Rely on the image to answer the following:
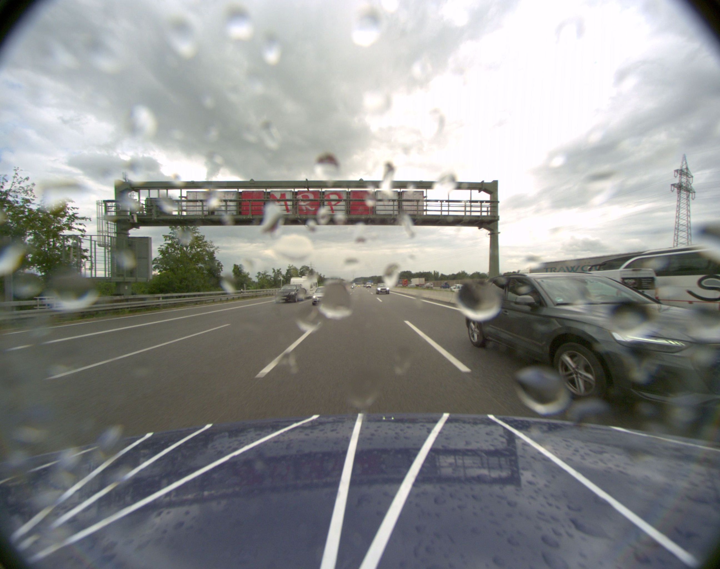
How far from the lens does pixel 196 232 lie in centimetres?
4327

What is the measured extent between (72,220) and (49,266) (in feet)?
16.1

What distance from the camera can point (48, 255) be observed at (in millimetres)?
23756

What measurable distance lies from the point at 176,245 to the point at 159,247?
2.82m

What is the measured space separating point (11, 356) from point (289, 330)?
23.0 feet

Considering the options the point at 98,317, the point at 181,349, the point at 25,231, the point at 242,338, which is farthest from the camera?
the point at 25,231

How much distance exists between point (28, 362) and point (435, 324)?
37.7 feet

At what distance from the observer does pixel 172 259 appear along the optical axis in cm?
3991

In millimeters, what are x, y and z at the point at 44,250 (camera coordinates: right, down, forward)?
(-30737, -3571, 24515)

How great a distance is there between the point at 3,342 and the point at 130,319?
5.39 meters

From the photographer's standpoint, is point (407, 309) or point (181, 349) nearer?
point (181, 349)

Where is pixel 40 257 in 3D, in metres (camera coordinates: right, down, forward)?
(-29.84, -2.74, 23.53)

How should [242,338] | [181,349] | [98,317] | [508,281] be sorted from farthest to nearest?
[508,281] → [98,317] → [242,338] → [181,349]

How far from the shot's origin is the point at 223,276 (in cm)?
5227

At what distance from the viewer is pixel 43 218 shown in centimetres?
2342

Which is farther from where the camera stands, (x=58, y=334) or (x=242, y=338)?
(x=58, y=334)

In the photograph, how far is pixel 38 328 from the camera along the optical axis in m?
10.9

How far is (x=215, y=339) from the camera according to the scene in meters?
8.23

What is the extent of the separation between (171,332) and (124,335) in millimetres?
1510

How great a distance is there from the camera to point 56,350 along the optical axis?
23.7 ft

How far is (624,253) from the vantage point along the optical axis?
1967 cm

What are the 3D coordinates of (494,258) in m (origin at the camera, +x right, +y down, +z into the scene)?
(8.93, -1.96, 17.02)

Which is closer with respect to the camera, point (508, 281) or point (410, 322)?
point (410, 322)
